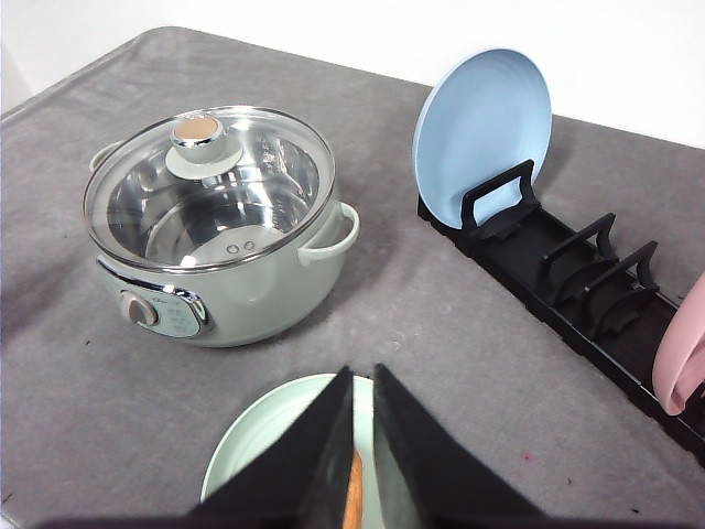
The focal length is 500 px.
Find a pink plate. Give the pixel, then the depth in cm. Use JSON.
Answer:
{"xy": [683, 357], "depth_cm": 35.7}

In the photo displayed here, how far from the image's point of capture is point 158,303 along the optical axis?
431 millimetres

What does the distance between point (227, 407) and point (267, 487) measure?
0.433m

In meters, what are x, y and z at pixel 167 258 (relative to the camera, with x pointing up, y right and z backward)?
(0.005, -0.211, -0.545)

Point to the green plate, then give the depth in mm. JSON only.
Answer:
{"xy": [253, 431], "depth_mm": 445}

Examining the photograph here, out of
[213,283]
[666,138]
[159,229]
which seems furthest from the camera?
[666,138]

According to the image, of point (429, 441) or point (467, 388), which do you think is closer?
point (429, 441)

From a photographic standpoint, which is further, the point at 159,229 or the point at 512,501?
the point at 159,229

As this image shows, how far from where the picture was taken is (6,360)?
1.700 ft

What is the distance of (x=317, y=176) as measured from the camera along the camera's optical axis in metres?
0.497

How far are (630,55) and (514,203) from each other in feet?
0.916

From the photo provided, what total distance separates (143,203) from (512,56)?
42.5cm

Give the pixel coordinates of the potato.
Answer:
[353,501]

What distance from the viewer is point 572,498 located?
1.362ft

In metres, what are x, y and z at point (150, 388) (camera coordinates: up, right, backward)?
(-0.123, -0.208, -0.493)

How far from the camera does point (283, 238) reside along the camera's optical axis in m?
0.436

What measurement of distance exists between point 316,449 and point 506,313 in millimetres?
483

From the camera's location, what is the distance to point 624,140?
2.393 ft

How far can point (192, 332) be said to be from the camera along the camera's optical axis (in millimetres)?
448

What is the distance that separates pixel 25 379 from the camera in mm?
503
